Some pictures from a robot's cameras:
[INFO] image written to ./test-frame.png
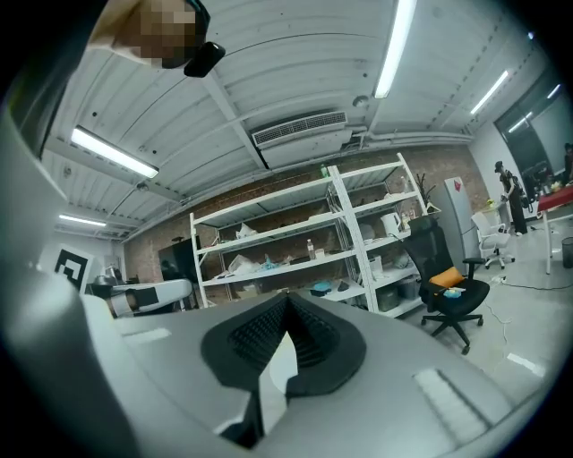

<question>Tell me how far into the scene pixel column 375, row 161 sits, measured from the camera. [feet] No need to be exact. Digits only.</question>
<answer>6</answer>
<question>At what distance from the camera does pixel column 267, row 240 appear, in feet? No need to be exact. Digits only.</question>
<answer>7</answer>
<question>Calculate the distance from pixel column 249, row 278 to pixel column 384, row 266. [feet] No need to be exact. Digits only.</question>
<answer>6</answer>
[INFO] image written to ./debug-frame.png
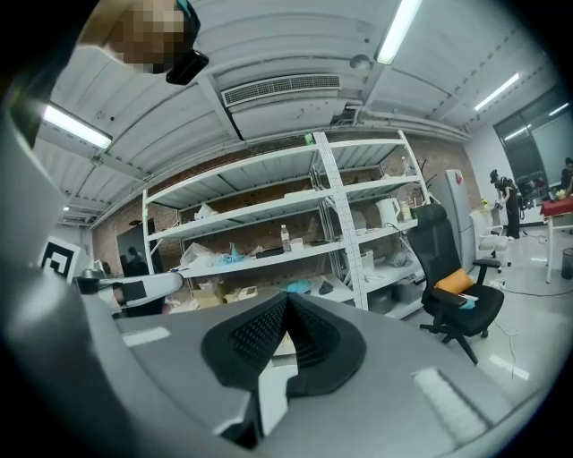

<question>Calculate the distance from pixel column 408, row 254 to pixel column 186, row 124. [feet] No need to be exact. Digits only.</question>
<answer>10</answer>
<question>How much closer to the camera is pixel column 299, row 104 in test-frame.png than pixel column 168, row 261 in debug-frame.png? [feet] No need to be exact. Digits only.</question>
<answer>1</answer>
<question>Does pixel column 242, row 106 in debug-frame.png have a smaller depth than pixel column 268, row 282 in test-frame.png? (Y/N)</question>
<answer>Y</answer>
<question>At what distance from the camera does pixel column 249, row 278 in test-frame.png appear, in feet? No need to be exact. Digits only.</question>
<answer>5</answer>
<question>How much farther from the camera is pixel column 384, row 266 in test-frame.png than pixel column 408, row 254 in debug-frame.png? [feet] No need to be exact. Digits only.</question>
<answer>2</answer>
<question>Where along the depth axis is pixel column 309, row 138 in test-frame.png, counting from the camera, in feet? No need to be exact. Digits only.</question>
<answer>5</answer>
